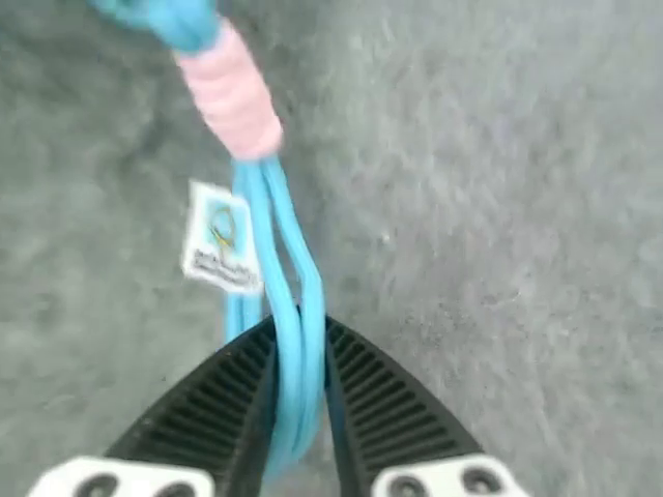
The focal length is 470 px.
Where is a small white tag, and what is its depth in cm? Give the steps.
Pixel: (220, 250)
Endpoints: (220, 286), (231, 193)
Size in the image = √((231 − 220)² + (286 − 193)²) = 94 px
True size ≈ 3.3 cm
Distance = focal length × true size ÷ size in the image = 470 × 3.3 ÷ 94 = 16.5 cm
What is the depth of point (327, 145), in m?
0.19
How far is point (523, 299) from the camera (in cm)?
21.5
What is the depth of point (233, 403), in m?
0.10
